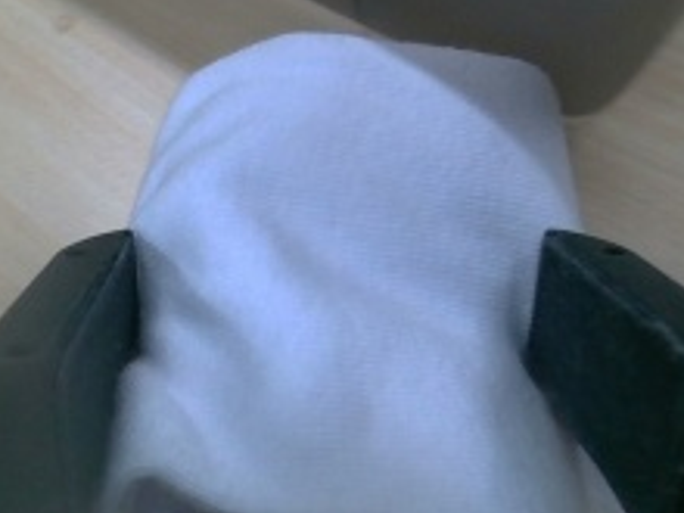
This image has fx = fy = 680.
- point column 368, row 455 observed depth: 7.9 centimetres
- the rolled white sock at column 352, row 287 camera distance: 8.9 centimetres
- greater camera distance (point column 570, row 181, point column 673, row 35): point column 673, row 35
